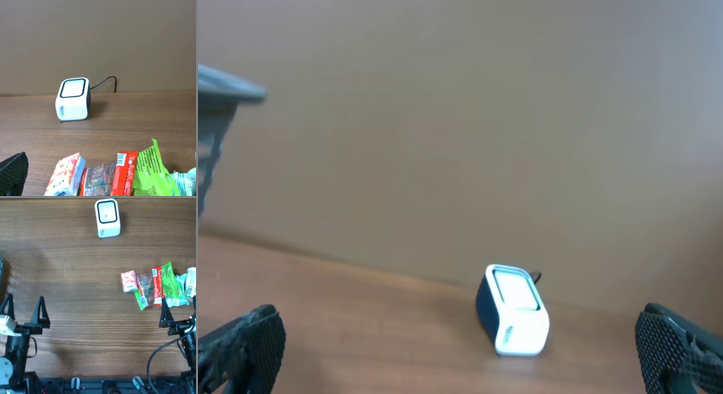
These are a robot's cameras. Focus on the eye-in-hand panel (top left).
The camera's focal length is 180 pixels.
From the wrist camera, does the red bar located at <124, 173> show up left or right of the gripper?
right
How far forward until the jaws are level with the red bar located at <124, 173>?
121 mm
